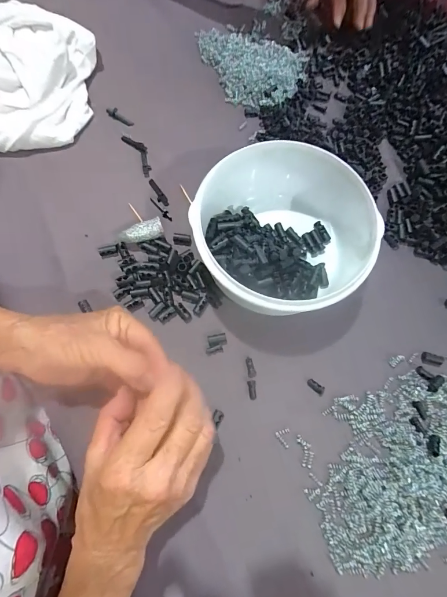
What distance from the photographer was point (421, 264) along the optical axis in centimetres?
35.6

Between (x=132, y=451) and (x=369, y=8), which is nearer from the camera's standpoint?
(x=132, y=451)

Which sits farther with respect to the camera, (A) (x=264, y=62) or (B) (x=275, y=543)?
(A) (x=264, y=62)

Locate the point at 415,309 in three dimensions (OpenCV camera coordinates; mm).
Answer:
(202, 11, 342)

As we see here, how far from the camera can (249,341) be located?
0.33 metres

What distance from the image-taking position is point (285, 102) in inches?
15.57

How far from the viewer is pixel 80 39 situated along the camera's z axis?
40.2 centimetres

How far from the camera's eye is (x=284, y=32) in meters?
0.45

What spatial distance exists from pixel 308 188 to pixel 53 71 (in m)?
0.32

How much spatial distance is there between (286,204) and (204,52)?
9.80 inches

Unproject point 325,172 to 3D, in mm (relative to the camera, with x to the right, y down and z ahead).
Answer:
(100, -123, 316)

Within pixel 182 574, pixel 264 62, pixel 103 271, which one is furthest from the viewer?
pixel 264 62

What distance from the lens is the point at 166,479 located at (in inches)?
8.35

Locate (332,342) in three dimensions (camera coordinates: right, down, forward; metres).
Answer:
(0.110, 0.044, 0.327)

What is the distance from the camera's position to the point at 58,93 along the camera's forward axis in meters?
0.38

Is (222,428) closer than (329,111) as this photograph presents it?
Yes

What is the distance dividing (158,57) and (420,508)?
0.58 meters

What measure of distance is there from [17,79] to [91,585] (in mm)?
482

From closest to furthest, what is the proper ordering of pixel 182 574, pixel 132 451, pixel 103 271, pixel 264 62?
pixel 132 451 → pixel 182 574 → pixel 103 271 → pixel 264 62

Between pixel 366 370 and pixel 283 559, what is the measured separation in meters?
0.18

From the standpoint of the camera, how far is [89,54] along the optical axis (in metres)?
0.40

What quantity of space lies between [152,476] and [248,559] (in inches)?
5.53

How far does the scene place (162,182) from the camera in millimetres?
389
